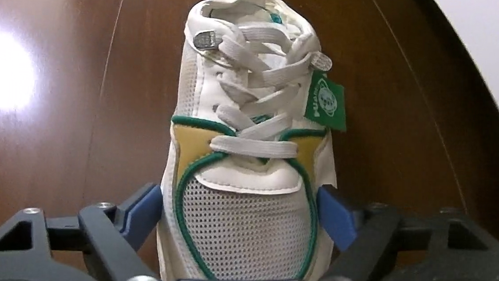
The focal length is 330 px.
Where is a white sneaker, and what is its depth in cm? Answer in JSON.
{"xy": [239, 183], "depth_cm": 12.4}
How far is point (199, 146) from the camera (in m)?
0.128
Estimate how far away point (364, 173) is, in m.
0.231
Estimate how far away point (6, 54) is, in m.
0.222
